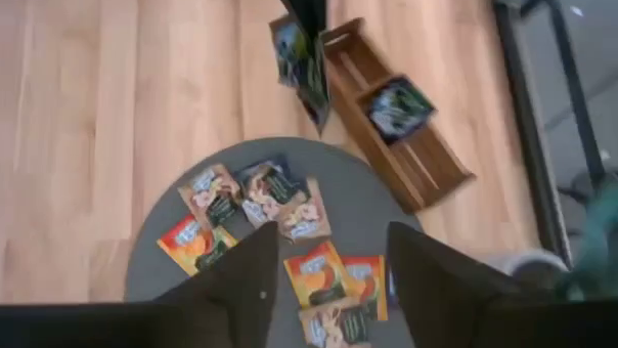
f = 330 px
1. Camera distance of the point at (281,145)? Reply in plain English.
43.3 cm.
2. Camera distance of the point at (19,273)? Reply in plain English.
36.8 cm.
3. Camera distance of the point at (550,113)? Reply in plain English.
147.0 cm.
4. Camera distance of the point at (588,121)? Reply in plain English.
148.2 cm.
5. Camera distance of the point at (339,44)? Reply in plain English.
43.8 cm.
6. Camera distance of the point at (568,53)? Reply in plain English.
155.8 cm.
7. Could you work out the distance between the point at (588,121) and the point at (19,273)? Reply in plain English.
roughly 196.1 cm
8. From the camera, how far is the point at (222,50)? Reply in plain English.
Close to 45.5 cm.
